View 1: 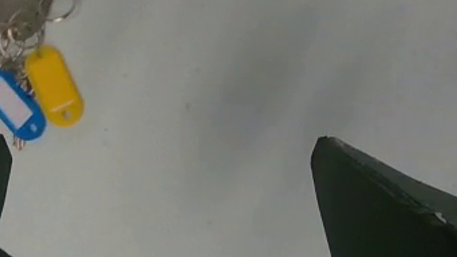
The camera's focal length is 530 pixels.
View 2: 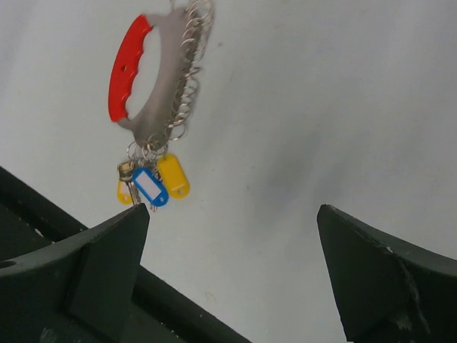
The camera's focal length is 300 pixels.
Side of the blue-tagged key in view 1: left.
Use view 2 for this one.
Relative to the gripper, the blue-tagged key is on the left.
